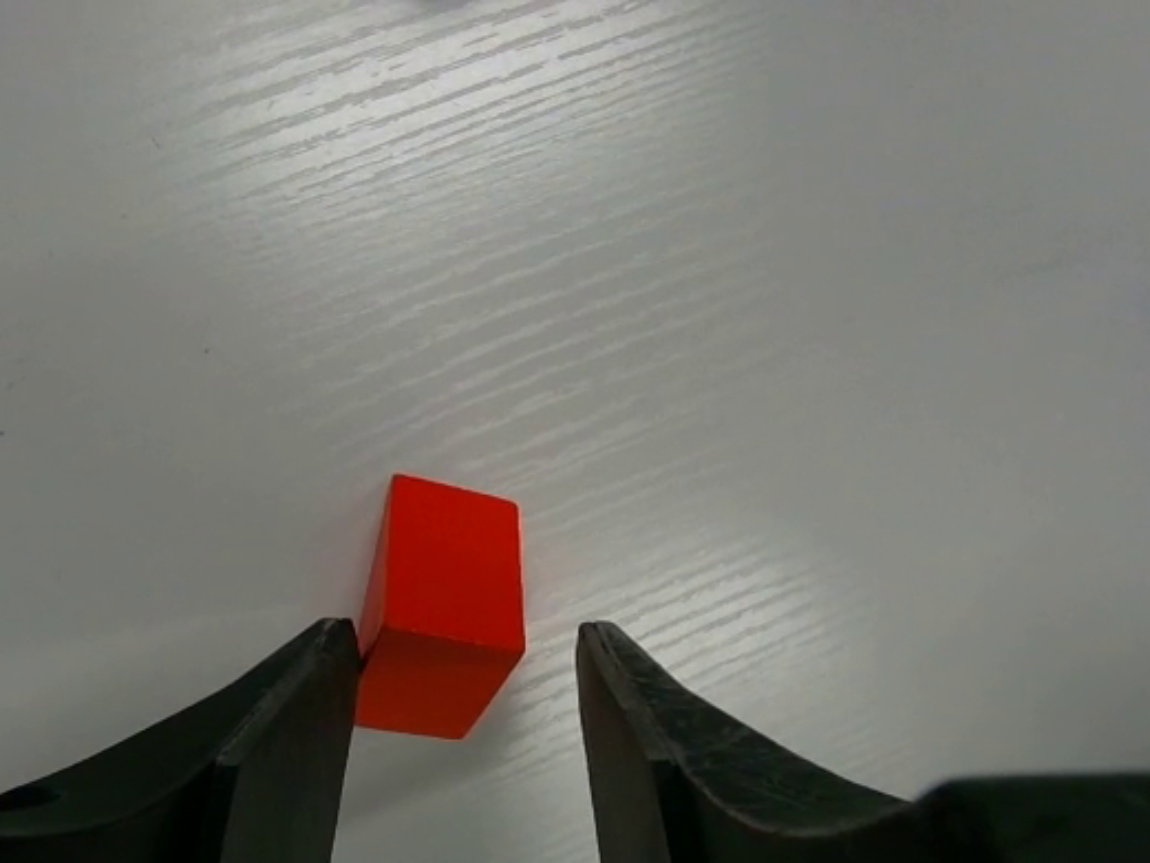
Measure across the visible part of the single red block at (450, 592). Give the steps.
Real span ≈ 4.7 cm
Edge pixels: (420, 732), (473, 491)
Span in the image = sqrt((473 - 420)^2 + (732 - 491)^2) = 247 px
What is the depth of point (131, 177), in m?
0.14
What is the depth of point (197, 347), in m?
0.15
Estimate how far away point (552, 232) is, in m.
0.16
